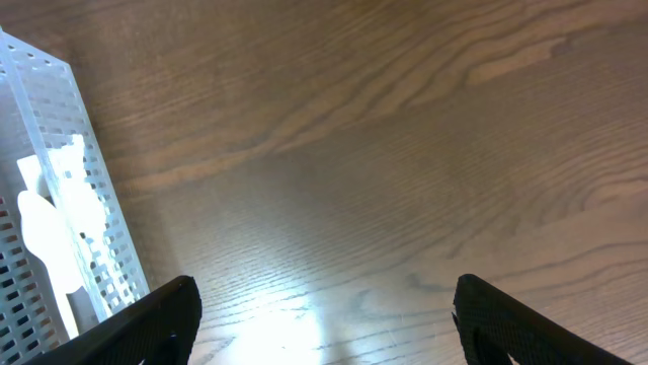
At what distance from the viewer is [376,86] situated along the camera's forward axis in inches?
13.92

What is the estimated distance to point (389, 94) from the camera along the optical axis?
355 mm

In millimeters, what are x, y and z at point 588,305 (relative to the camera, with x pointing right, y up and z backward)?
(318, -148, -386)

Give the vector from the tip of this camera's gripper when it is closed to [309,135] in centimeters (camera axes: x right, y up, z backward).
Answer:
(-1.2, 8.4, -26.1)

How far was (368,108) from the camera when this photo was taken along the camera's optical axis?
35.6 centimetres

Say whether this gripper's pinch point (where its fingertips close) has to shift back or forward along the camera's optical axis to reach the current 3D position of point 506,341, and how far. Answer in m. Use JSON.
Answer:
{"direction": "back", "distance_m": 0.025}

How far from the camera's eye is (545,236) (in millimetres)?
376

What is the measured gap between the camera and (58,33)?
33.6 centimetres

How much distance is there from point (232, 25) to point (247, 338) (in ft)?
1.127

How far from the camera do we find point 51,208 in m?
0.327

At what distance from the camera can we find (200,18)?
0.340 metres

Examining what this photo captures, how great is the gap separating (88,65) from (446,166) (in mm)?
397

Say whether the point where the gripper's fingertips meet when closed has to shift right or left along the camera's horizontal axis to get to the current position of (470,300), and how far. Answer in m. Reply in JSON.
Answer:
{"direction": "right", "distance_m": 0.039}

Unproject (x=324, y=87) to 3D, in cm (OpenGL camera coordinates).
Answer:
(0.4, 10.0, -35.2)

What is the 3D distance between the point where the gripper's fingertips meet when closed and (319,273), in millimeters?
284

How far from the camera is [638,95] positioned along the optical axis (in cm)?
36.5

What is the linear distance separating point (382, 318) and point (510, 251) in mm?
167

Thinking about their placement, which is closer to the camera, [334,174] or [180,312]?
[180,312]

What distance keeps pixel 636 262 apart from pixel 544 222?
124 mm

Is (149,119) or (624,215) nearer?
(149,119)

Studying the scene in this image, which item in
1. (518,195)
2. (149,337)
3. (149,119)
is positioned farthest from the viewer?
(518,195)

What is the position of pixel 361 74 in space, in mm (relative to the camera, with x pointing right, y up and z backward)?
(44, 114, -352)

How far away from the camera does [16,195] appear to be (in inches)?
13.59

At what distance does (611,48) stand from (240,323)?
0.515 m

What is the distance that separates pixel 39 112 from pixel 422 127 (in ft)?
1.179

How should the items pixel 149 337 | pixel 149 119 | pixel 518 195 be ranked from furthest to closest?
pixel 518 195, pixel 149 119, pixel 149 337
